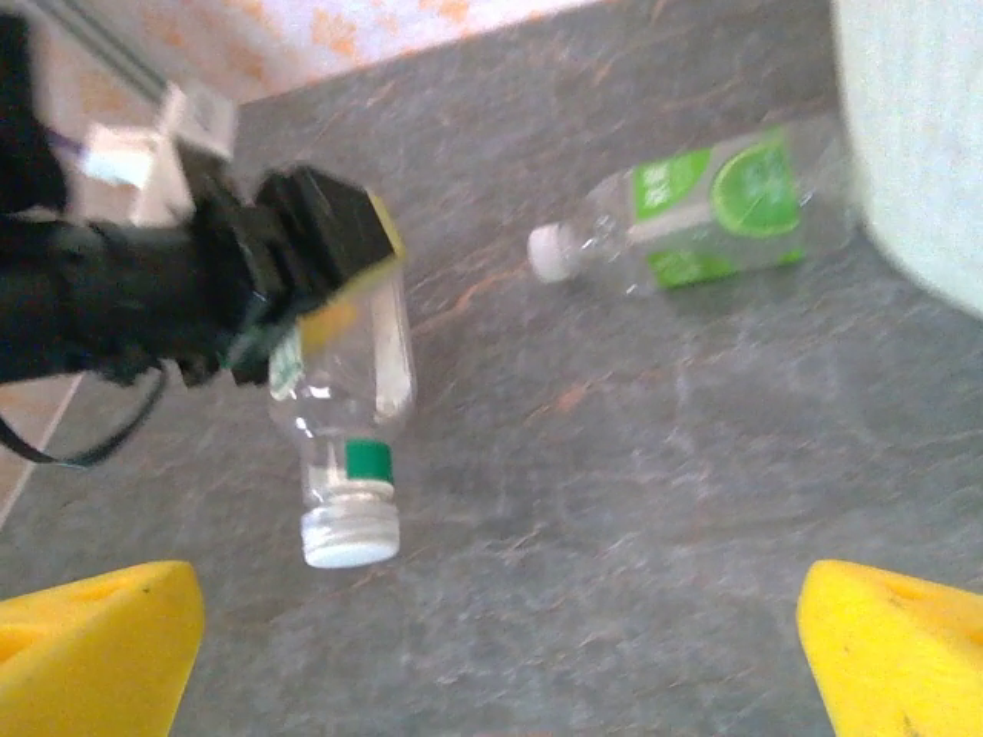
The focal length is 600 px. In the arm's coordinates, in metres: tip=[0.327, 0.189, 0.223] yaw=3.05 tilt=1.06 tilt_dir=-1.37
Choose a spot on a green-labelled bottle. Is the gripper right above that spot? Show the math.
Green-labelled bottle: pixel (699, 215)
Spot straight below the gripper: (726, 666)
Gap right in the image ≈ 0.033 m, after correcting for the viewing angle (in raw pixels, the point is left of the landing spot)
Gap up in the image ≈ 0.190 m
Image right, in the arm's axes = (cos(yaw), sin(yaw)) = (cos(3.05), sin(3.05)) = (-0.996, 0.091)
Image up, in the arm's axes = (-sin(yaw), cos(yaw)) = (-0.091, -0.996)
Move = gap right × image right + gap up × image up = 0.033 × (-0.996, 0.091) + 0.190 × (-0.091, -0.996) = (-0.050, -0.186) m
Target = tip + move = (0.327, 0.189) + (-0.050, -0.186) = (0.277, 0.003) m
Distance to move = √((-0.050)² + (-0.186)²) = 0.193 m
Lined up (within 0.02 m)? 0.193 ≥ 0.02, so no
